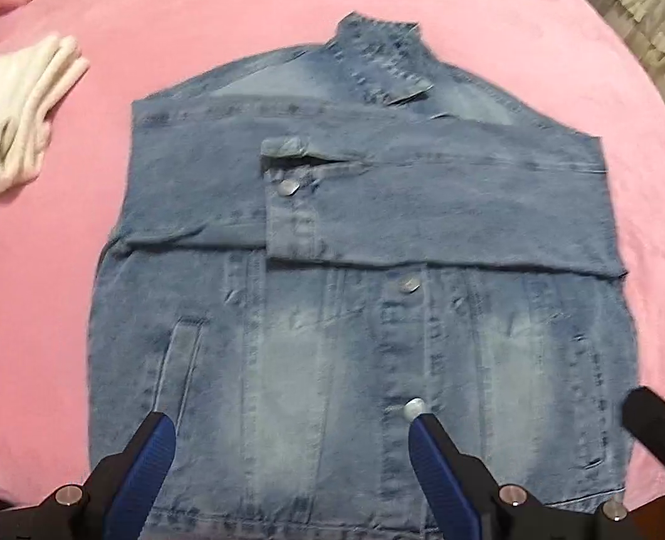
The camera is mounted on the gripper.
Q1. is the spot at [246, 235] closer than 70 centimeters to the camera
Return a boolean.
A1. True

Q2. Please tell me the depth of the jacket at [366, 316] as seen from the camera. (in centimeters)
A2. 36.0 centimeters.

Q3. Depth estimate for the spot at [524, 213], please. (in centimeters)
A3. 42.7 centimeters.

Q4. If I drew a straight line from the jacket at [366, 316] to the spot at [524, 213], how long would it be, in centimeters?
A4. 24.5 centimeters.

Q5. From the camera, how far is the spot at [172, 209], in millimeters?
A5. 400 millimeters.

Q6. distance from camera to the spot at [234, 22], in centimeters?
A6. 57.9 centimeters.

